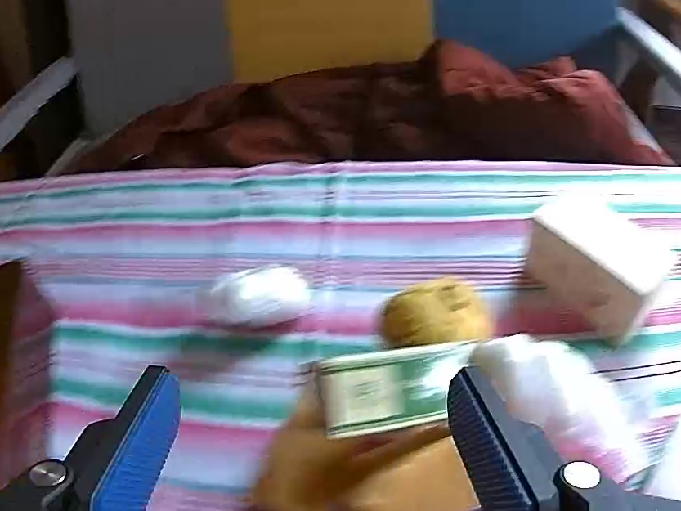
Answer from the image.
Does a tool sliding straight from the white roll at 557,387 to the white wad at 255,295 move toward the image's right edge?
no
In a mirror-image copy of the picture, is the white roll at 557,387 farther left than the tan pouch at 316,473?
yes
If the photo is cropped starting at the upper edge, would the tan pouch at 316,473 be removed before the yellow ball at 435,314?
no
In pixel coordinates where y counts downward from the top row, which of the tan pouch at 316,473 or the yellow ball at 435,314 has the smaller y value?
the yellow ball
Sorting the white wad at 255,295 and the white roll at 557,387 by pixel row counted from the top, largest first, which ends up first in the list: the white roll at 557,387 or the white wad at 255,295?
the white roll
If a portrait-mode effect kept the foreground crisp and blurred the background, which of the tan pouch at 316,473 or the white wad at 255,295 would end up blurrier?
the white wad
